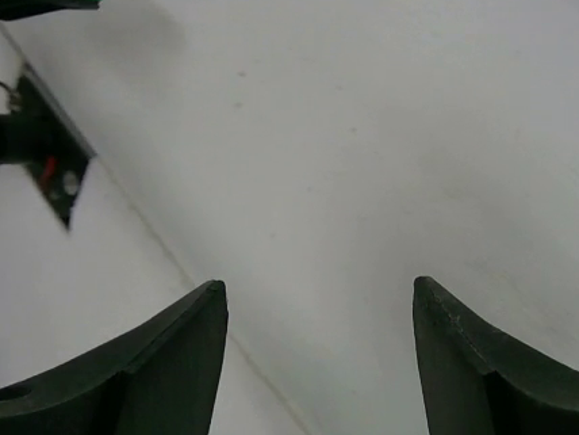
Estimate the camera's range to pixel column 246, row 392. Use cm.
About 51.4 centimetres.
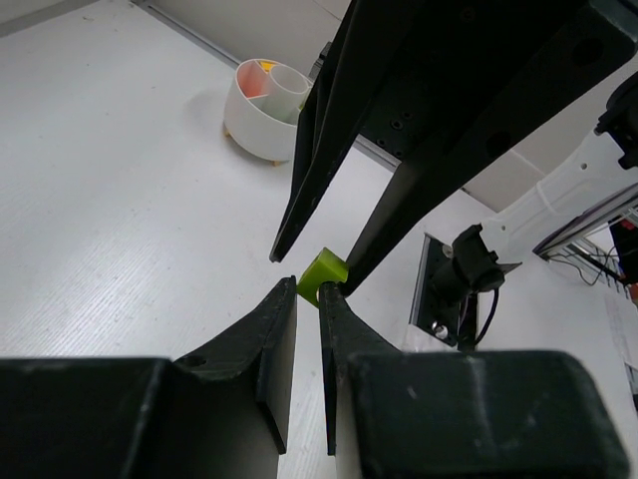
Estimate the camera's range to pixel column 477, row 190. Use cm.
About 85.5 centimetres.
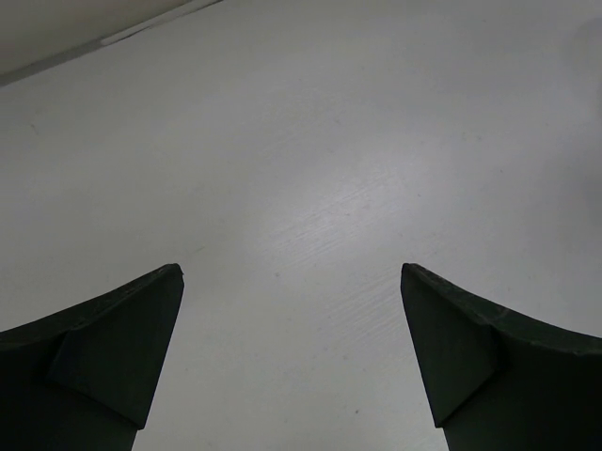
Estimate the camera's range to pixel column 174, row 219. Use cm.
About 37.6 centimetres.
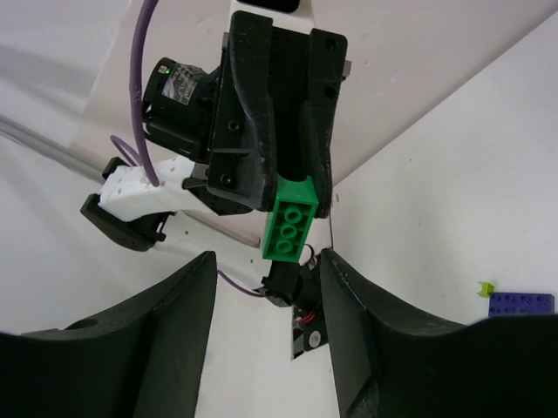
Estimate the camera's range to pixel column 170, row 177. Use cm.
About 37.7 centimetres.
